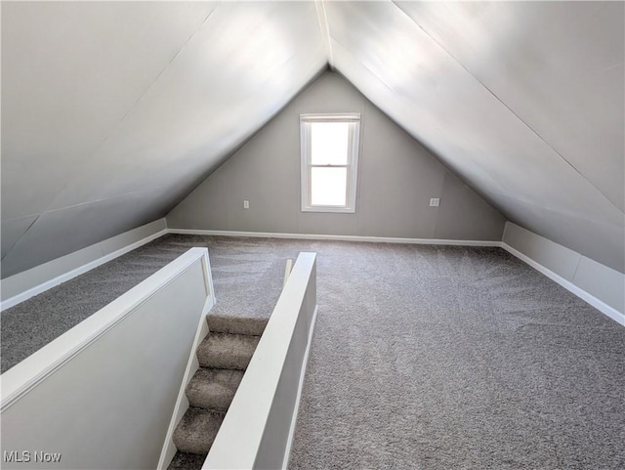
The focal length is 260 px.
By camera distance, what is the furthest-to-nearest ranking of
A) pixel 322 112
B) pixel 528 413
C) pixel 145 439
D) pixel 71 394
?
pixel 322 112, pixel 145 439, pixel 528 413, pixel 71 394

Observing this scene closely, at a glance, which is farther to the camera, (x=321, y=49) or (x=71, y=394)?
(x=321, y=49)

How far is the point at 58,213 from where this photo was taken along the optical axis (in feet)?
6.06

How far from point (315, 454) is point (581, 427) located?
1354mm

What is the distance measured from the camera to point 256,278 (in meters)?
2.75

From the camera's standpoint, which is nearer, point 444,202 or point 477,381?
point 477,381

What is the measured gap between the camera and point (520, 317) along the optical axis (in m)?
2.15

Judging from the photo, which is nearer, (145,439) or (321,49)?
(145,439)

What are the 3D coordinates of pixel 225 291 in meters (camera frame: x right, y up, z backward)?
(-0.84, -0.55, -2.50)

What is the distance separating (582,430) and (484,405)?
1.40 ft

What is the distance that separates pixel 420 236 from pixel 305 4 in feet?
9.83

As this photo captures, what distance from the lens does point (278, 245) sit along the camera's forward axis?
3.62m

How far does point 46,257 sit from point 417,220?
4111 millimetres

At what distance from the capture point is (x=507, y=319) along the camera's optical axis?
2129 millimetres

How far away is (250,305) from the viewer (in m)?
2.30

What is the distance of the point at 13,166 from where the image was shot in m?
1.17

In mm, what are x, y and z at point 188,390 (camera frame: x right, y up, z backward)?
(-936, -1177, -1971)

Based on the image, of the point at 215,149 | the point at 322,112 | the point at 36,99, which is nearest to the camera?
the point at 36,99

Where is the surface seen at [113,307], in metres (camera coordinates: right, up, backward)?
(-1.03, -0.38, -1.35)

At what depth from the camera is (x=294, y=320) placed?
3.97ft

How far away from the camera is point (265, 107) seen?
2.64m

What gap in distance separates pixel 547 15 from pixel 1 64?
4.90ft

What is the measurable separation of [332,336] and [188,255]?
1262 mm
